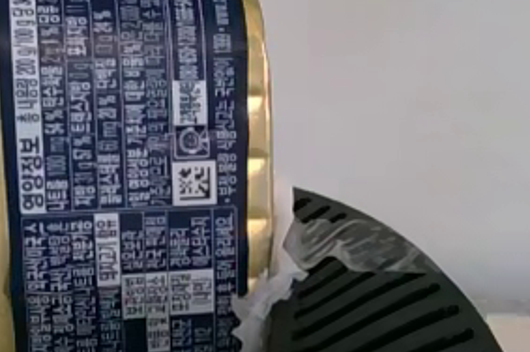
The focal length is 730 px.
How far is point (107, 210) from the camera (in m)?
0.104
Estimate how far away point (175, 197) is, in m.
0.106
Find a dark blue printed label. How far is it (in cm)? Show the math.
Location: (122, 60)
Edges: (10, 237), (244, 237)
Size in pixels = 244 - 10 = 234 px
Actual size ≈ 3.4 cm
Depth = focal length · actual size / size in pixels = 730 · 3.4 / 234 = 10.6 cm
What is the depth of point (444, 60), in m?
0.574
